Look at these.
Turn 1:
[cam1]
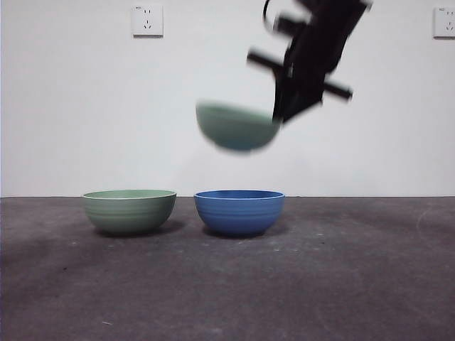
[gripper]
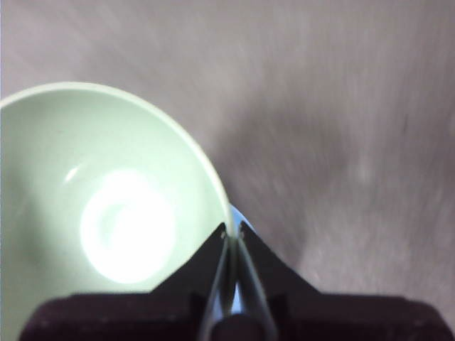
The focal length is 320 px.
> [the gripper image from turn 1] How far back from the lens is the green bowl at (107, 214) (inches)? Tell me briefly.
It's about 7.2 inches away.
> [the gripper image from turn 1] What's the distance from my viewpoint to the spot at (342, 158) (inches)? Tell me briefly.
About 11.1 inches.
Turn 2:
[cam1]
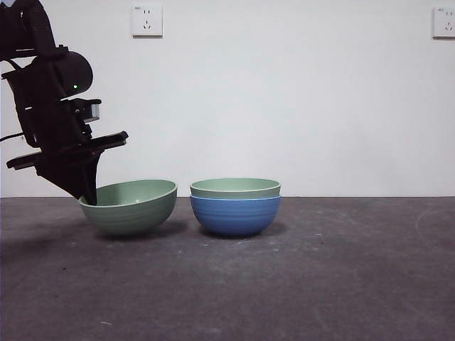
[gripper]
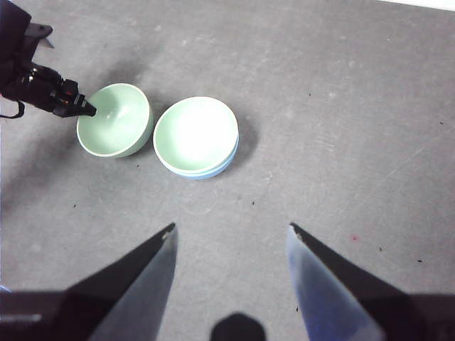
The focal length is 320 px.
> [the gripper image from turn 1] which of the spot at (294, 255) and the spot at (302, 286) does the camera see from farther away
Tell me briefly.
The spot at (294, 255) sits farther back.
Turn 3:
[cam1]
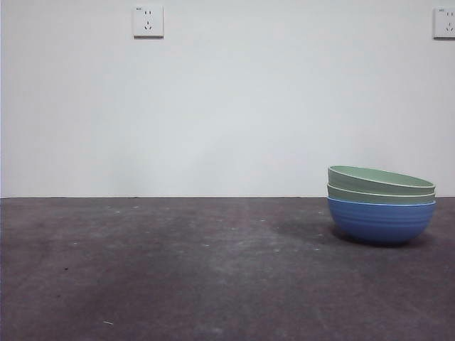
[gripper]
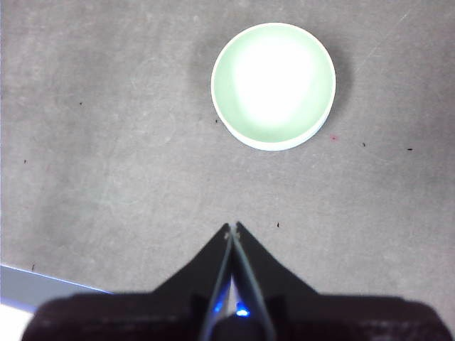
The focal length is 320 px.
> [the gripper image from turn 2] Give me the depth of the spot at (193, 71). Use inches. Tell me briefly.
It's about 25.5 inches away.
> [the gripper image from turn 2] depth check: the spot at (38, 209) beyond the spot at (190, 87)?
No
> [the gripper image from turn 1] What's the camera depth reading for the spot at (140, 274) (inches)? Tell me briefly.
Its depth is about 7.1 inches.
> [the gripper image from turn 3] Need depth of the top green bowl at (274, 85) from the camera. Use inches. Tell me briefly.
Approximately 17.0 inches.
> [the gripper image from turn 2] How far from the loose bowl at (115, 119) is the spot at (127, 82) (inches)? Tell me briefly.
Approximately 4.0 inches.
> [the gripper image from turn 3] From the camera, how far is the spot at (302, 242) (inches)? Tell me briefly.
Somewhere near 15.9 inches.
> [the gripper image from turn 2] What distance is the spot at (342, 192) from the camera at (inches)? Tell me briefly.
Estimated at 20.0 inches.
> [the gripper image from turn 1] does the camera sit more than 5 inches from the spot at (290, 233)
Yes
